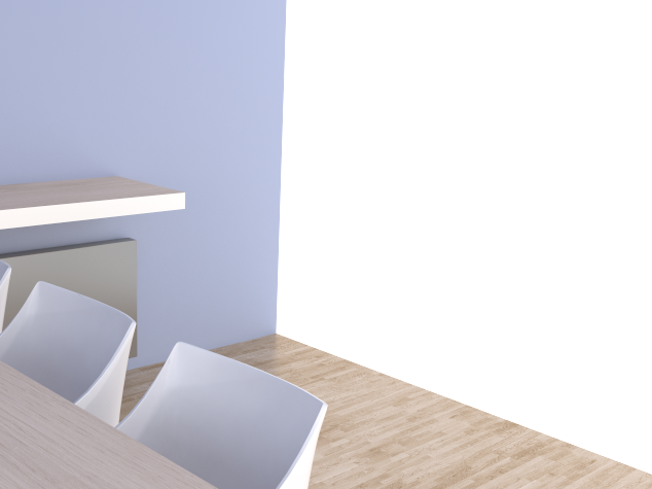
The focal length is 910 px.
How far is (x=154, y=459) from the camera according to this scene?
151 centimetres

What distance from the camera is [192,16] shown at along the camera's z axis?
3831mm

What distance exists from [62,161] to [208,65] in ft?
2.57

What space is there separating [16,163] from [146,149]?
0.56m

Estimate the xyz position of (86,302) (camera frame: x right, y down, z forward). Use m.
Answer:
(-0.58, 0.14, 2.22)

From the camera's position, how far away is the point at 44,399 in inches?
68.4

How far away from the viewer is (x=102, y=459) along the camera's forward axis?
1.50 metres

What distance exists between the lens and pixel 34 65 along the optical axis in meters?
3.39

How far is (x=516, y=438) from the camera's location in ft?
11.1

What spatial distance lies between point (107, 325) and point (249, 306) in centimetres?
220

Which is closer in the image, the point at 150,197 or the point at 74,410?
the point at 74,410

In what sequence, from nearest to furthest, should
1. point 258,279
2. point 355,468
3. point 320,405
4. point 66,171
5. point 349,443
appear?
point 320,405
point 355,468
point 349,443
point 66,171
point 258,279

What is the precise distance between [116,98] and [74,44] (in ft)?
0.89

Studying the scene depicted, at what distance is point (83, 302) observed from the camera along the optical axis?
2230 mm

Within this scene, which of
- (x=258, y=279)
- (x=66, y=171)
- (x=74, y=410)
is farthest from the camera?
(x=258, y=279)

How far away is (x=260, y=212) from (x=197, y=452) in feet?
8.21

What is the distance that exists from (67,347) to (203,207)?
185 centimetres

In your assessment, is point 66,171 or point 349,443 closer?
point 349,443

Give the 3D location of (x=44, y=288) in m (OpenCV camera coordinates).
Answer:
(-0.70, 0.11, 2.28)

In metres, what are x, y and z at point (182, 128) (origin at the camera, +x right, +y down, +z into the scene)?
(-0.61, -0.49, 3.90)

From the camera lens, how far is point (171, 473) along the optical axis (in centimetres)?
146

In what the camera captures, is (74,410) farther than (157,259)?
No

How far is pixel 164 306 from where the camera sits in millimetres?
3999
